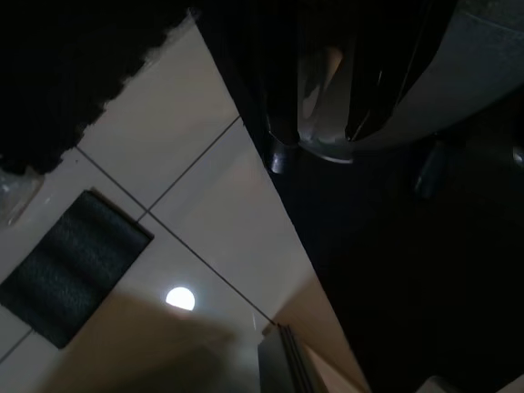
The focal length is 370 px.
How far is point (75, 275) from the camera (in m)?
0.591
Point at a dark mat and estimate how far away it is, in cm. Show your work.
Pixel: (73, 266)
Edge pixels: (26, 323), (120, 209)
Size in pixels = √((120 − 26)² + (323 − 209)²) = 148 px
Actual size ≈ 22.9 cm
Depth = focal length × actual size / size in pixels = 370 × 22.9 / 148 = 57.2 cm
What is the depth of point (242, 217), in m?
0.638
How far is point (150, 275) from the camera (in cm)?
62.2
